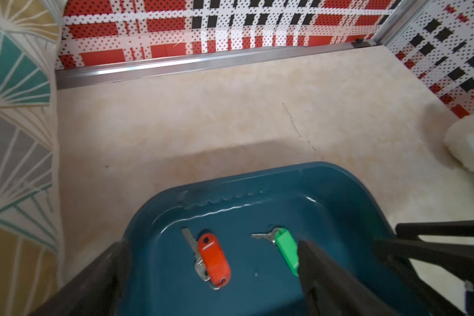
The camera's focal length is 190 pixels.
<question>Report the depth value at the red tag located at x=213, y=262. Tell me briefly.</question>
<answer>About 199 millimeters from the camera.</answer>
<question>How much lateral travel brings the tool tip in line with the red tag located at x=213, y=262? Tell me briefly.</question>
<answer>Close to 2 millimeters right.</answer>
